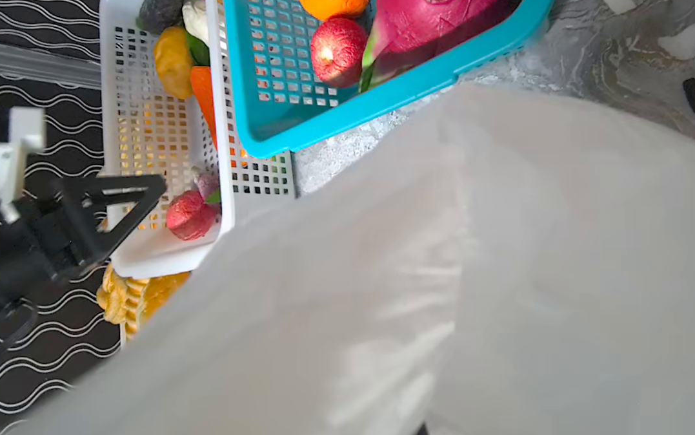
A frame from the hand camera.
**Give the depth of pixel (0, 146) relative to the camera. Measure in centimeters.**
Roughly 36.5 centimeters from the viewpoint.

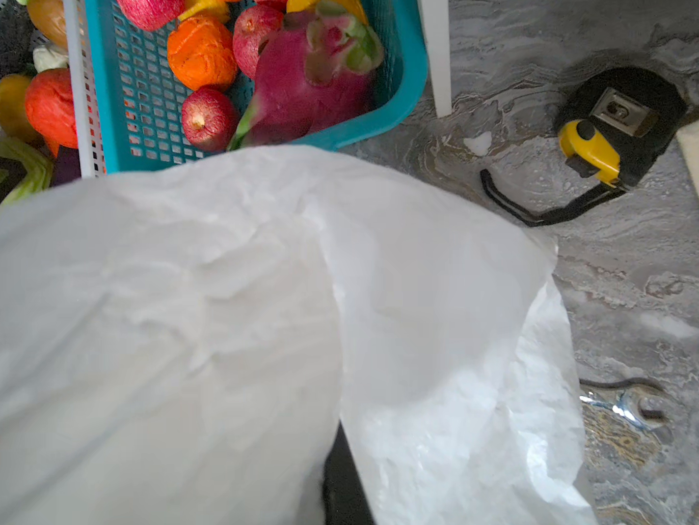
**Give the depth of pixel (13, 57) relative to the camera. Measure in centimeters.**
Roughly 35.9 centimeters from the viewpoint.

